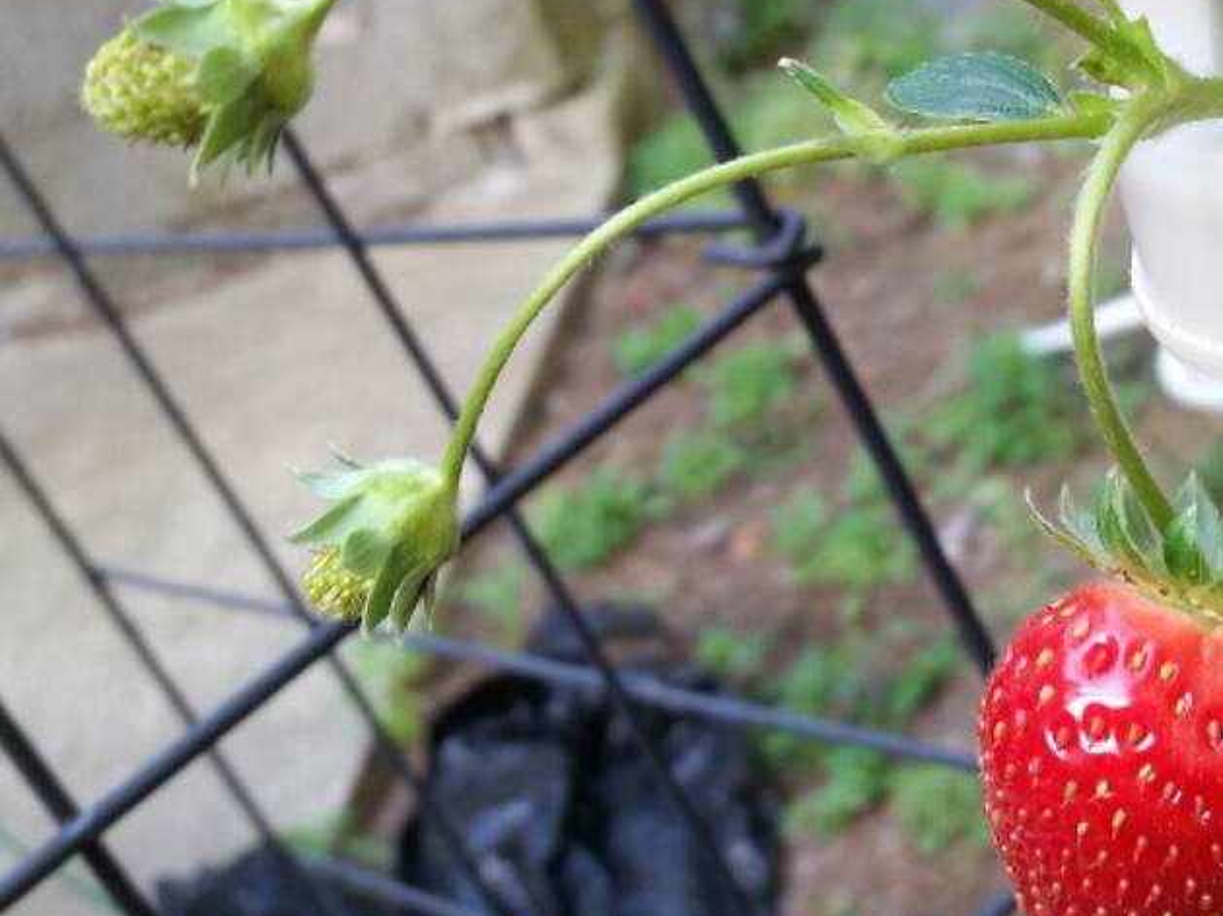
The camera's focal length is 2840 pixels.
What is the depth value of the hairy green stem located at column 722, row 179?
0.225 m.
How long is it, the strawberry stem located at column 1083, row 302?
0.034 m.
